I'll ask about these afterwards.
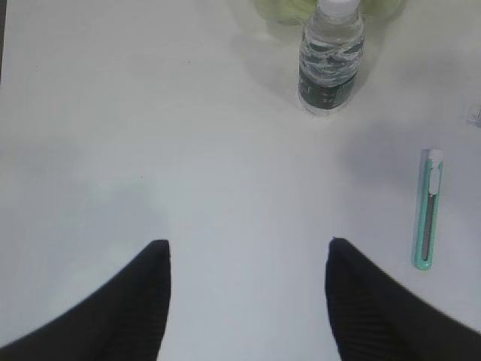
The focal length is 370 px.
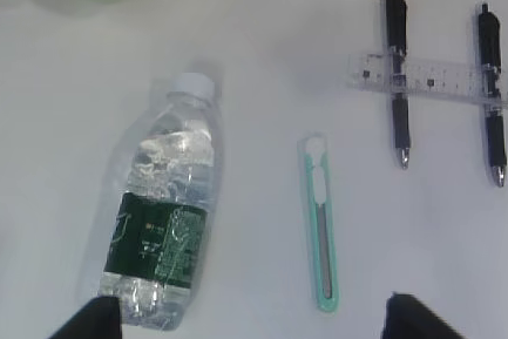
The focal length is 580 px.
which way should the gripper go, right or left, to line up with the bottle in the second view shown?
Left.
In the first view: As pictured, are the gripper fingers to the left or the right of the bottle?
Left.
